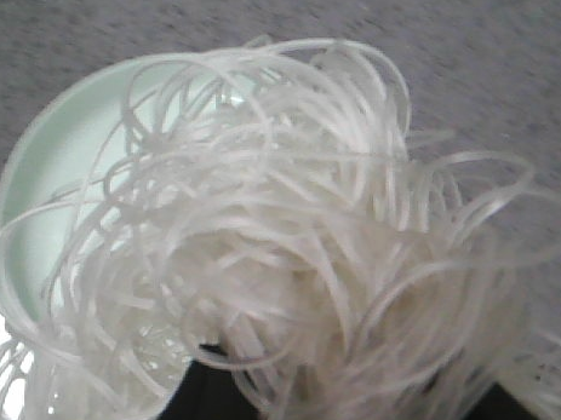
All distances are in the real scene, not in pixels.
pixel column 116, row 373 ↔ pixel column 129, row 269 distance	24 mm.
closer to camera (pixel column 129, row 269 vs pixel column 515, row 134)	Pixel column 129, row 269.
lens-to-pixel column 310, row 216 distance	105 mm.
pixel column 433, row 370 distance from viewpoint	85 mm.
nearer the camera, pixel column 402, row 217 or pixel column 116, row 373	Pixel column 402, row 217.
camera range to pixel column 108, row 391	137 mm.
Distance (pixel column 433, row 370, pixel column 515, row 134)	289 mm.
